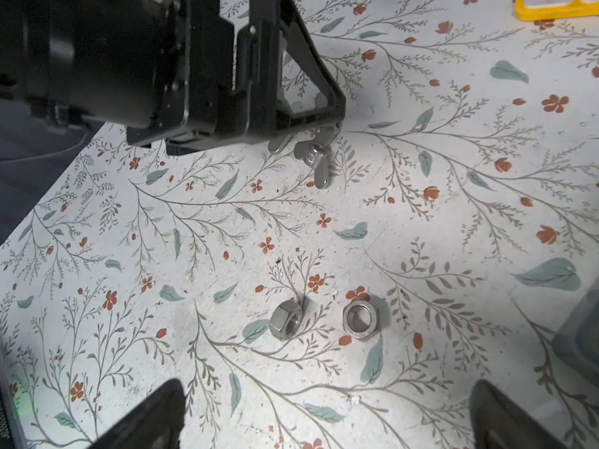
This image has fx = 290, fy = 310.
The horizontal and vertical correction to target the yellow calculator at <545, 1> is 0.184 meters to the right and 0.140 meters up.
Looking down the gripper's axis, the fingertips are behind the yellow calculator at <545, 1> by 0.229 meters.
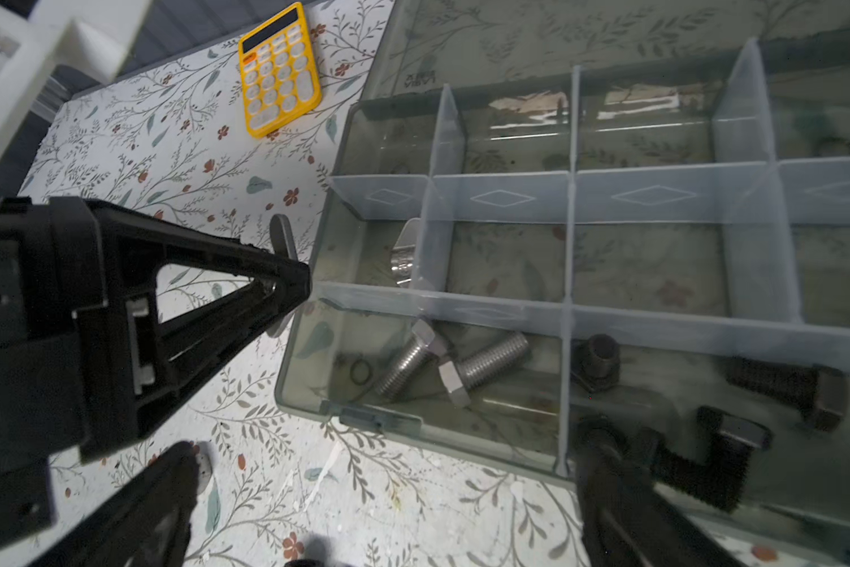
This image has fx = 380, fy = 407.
The horizontal and vertical correction to target the yellow calculator at <280, 83> is 0.103 meters to the left and 0.051 meters up.
Looking down the gripper's axis, the fingertips are behind the yellow calculator at <280, 83> by 0.351 meters.
